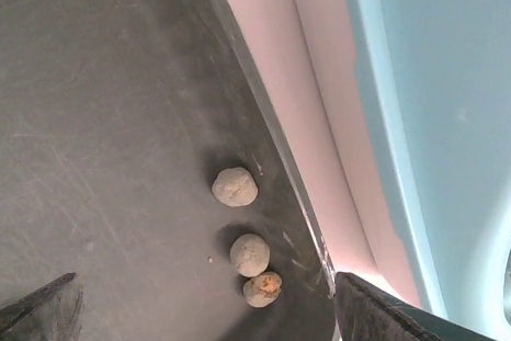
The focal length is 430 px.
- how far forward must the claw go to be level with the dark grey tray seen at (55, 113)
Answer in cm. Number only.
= 12.9
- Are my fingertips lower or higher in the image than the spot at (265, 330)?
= higher
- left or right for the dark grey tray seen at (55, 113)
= left
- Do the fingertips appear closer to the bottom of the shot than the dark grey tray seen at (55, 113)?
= yes
